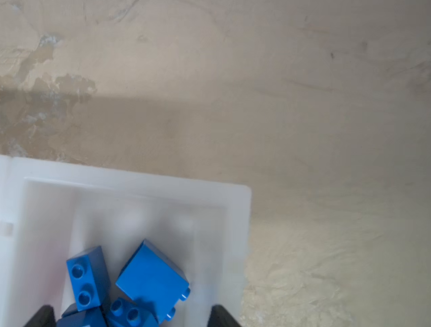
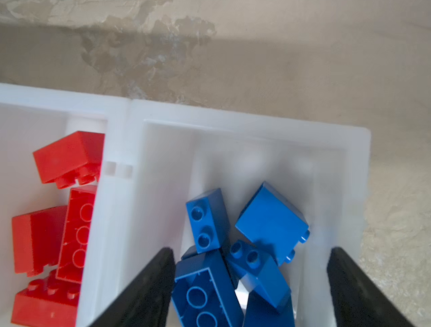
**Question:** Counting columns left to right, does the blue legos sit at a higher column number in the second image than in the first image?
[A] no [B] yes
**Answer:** [B]

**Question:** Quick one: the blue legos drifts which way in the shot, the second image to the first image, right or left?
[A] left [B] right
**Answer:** [A]

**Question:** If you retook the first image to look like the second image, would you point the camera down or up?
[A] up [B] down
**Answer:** [B]

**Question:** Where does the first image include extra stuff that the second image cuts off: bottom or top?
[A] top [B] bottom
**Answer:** [A]

